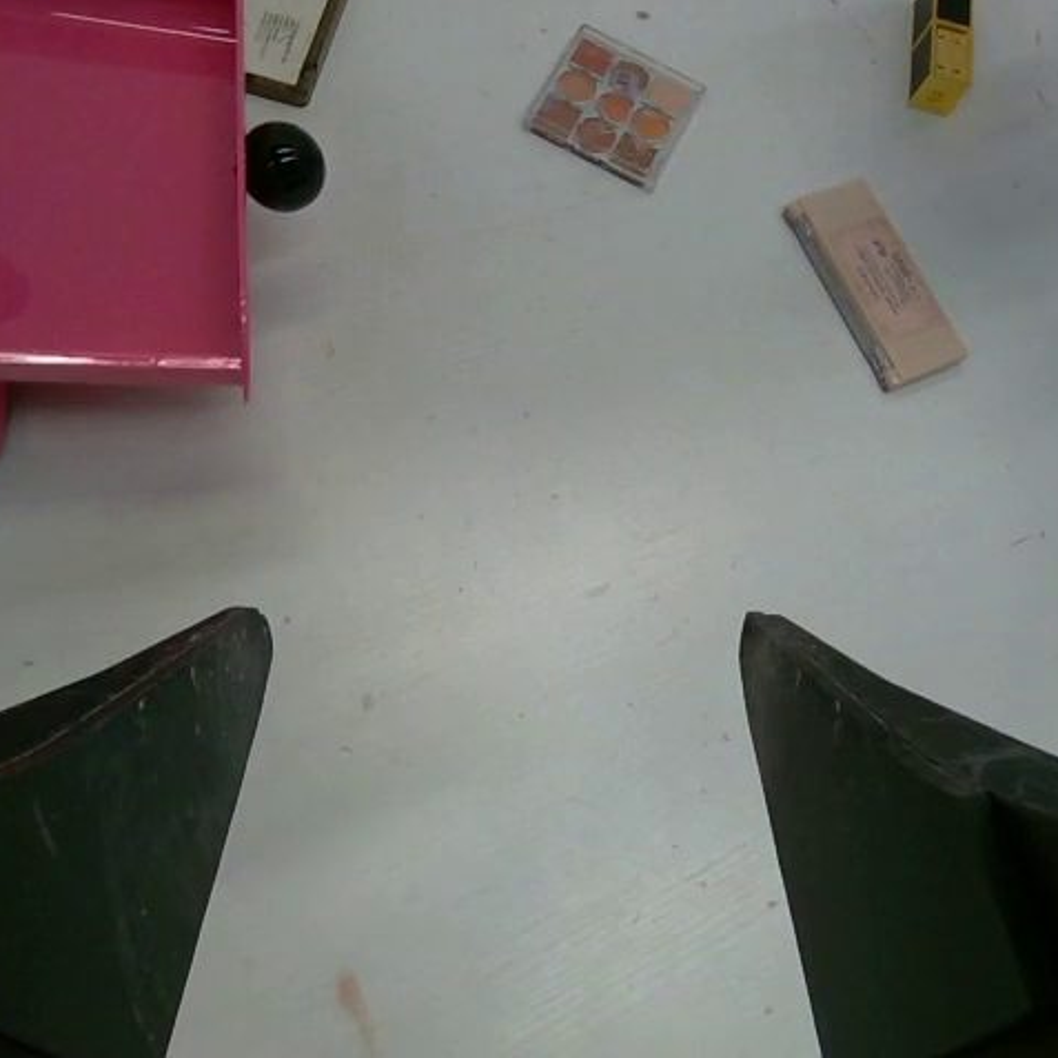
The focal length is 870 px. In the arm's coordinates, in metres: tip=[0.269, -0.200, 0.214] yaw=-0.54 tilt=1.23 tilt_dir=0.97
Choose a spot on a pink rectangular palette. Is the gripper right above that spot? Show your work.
Pink rectangular palette: pixel (619, 109)
Spot straight below the gripper: (424, 747)
Error right in the picture ~ 0.079 m
Error up in the picture ~ 0.305 m
Picture right, in the arm's axes = (cos(yaw), sin(yaw)) = (cos(-0.54), sin(-0.54)) = (0.858, -0.514)
Picture up, in the arm's axes = (-sin(yaw), cos(yaw)) = (0.514, 0.858)
Move = error right * picture right + error up * picture up = 0.079 * (0.858, -0.514) + 0.305 * (0.514, 0.858) = (0.225, 0.221) m
Goal = tip + move = (0.269, -0.200) + (0.225, 0.221) = (0.494, 0.021) m
Distance to move = sqrt(0.225**2 + 0.221**2) = 0.315 m
Lined up (within 0.02 m)? 0.315 >= 0.02, so no
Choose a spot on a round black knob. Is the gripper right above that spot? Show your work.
Round black knob: pixel (285, 158)
Spot straight below the gripper: (424, 747)
Error right in the picture ~ -0.064 m
Error up in the picture ~ 0.189 m
Picture right, in the arm's axes = (cos(yaw), sin(yaw)) = (cos(-0.54), sin(-0.54)) = (0.858, -0.514)
Picture up, in the arm's axes = (-sin(yaw), cos(yaw)) = (0.514, 0.858)
Move = error right * picture right + error up * picture up = -0.064 * (0.858, -0.514) + 0.189 * (0.514, 0.858) = (0.042, 0.195) m
Goal = tip + move = (0.269, -0.200) + (0.042, 0.195) = (0.311, -0.005) m
Distance to move = sqrt(0.042**2 + 0.195**2) = 0.199 m
Lined up (within 0.02 m)? 0.199 >= 0.02, so no
